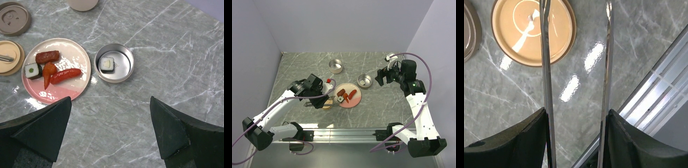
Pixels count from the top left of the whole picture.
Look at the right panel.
which nearer the tan lid at (533, 22) or the spot at pixel (539, 118) ... spot at pixel (539, 118)
which nearer the spot at pixel (598, 16) or the aluminium rail at (670, 84) ... spot at pixel (598, 16)
which nearer the spot at pixel (502, 81) or the spot at pixel (524, 6) ... spot at pixel (524, 6)
which nearer the spot at pixel (670, 138) or the spot at pixel (585, 2) ... spot at pixel (585, 2)
